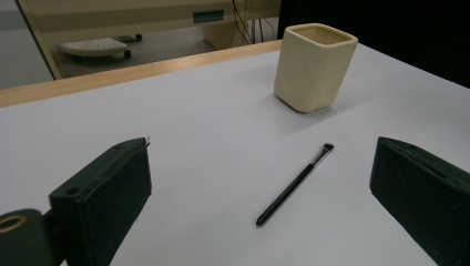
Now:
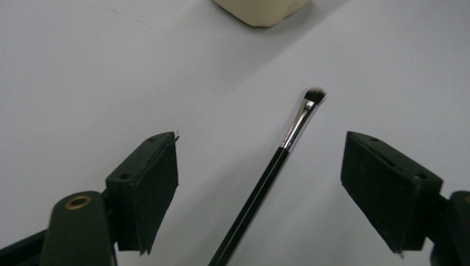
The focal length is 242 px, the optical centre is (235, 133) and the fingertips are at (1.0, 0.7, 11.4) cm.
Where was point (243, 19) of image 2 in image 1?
[292, 106]
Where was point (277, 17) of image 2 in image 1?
[311, 108]
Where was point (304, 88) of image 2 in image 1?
[323, 143]
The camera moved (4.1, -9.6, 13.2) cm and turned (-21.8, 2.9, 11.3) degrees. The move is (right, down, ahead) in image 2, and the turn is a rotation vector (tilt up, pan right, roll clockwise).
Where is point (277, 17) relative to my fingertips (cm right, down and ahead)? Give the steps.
In image 1: (311, 108)
Lens distortion: small
Corrected for the turn = (311, 108) rotated by (21.8, -2.9, -11.3) degrees = (290, -8)
Shift in y = -8 − 17 = -25 px
Pixels from centre = -8 − 133 = -141 px
Depth = (focal length × move down − pixels from centre × move ahead) ÷ shift = (242 × (-9.6) − (-141) × 13.2) ÷ (-25) = (-2323.2 − (-1861.2)) ÷ (-25) = -462 ÷ (-25) = 18.5 cm
Right of the camera = (x − centre x) × depth ÷ focal length = (277 − 235) × 18.5 ÷ 242 = 3.2 cm
Down from the camera = (y − centre y) × depth ÷ focal length = (17 − 133) × 18.5 ÷ 242 = -8.9 cm
Offset = (right, down, depth) − fingertips = (3.2, -8.9, 18.5) − (1.0, 0.7, 11.4) = (2.2, -9.6, 7.1) cm
Between the fingers? no
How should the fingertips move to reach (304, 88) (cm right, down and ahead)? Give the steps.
In image 1: (323, 143)
Lens distortion: small
Corrected for the turn = (323, 143) rotated by (21.8, -2.9, -11.3) degrees = (306, 31)
Shift in y = 31 − 88 = -57 px
Pixels from centre = 31 − 133 = -102 px
Depth = (focal length × move down − pixels from centre × move ahead) ÷ shift = (242 × (-9.6) − (-102) × 13.2) ÷ (-57) = (-2323.2 − (-1346.4)) ÷ (-57) = -976.8 ÷ (-57) = 17.1 cm
Right of the camera = (x − centre x) × depth ÷ focal length = (304 − 235) × 17.1 ÷ 242 = 4.9 cm
Down from the camera = (y − centre y) × depth ÷ focal length = (88 − 133) × 17.1 ÷ 242 = -3.2 cm
Offset = (right, down, depth) − fingertips = (4.9, -3.2, 17.1) − (1.0, 0.7, 11.4) = (3.9, -3.9, 5.7) cm
Between the fingers? no
